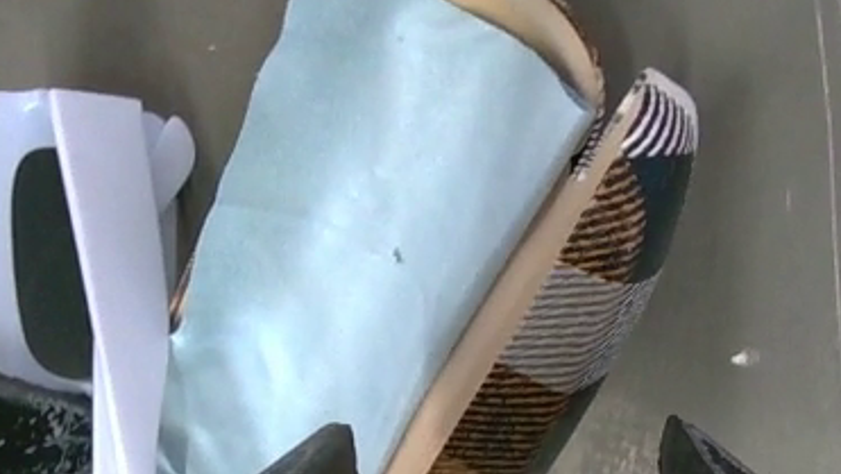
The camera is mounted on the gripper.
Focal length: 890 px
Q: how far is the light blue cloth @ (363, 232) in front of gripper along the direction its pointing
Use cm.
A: 4 cm
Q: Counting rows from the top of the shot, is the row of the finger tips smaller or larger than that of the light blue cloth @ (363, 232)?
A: larger
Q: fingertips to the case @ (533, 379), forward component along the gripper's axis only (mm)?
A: 15 mm
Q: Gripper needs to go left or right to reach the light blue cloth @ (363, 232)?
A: left
